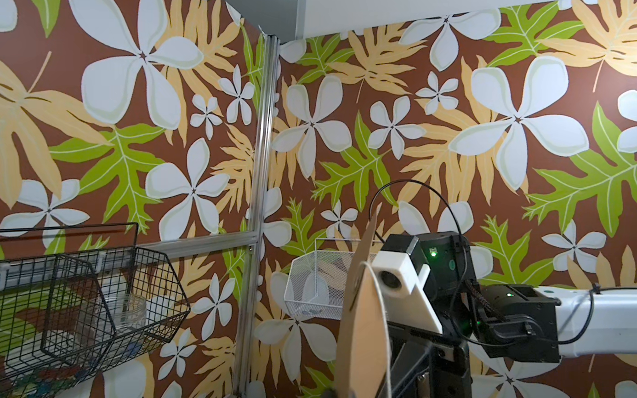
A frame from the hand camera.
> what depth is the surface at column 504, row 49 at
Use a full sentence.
The estimated depth of the surface at column 504, row 49 from the camera is 61.7 cm.
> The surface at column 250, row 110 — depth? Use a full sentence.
Seen from the camera, the surface at column 250, row 110 lies at a depth of 85.7 cm.
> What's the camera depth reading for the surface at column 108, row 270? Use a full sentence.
The surface at column 108, row 270 has a depth from the camera of 53.5 cm.
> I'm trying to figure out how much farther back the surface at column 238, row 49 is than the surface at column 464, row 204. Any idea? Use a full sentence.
The depth offset of the surface at column 238, row 49 relative to the surface at column 464, row 204 is 13.0 cm.
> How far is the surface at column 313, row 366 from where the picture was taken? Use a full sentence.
The surface at column 313, row 366 sits 83.3 cm from the camera.
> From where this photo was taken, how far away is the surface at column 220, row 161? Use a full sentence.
Along the camera's viewing axis, the surface at column 220, row 161 is 77.6 cm out.
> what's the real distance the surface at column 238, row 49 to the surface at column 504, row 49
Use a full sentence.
The 3D distance between the surface at column 238, row 49 and the surface at column 504, row 49 comes to 63.9 cm.
